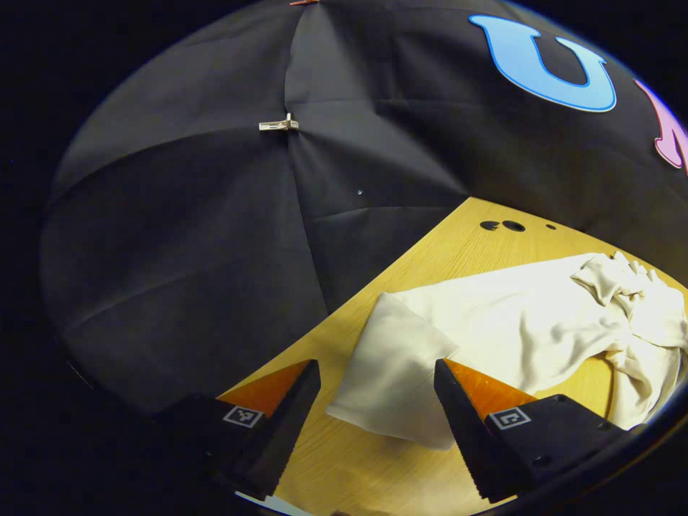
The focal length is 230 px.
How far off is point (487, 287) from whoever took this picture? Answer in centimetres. 24.7
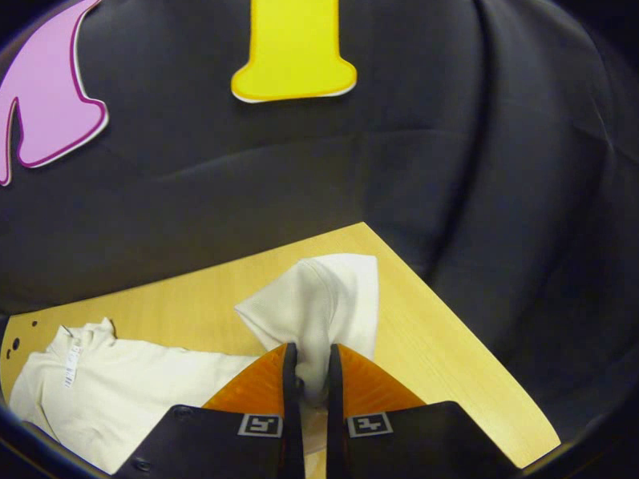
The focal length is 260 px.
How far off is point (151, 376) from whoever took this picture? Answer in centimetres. 26.3
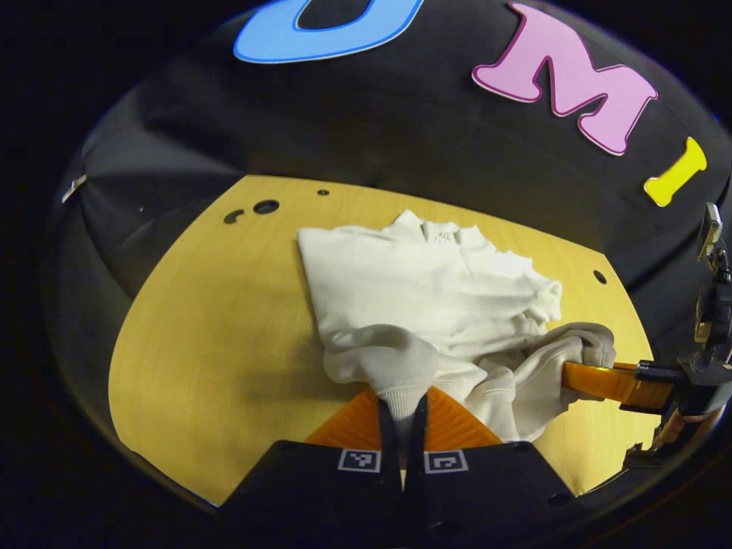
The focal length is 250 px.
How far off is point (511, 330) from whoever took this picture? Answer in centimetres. 28.6
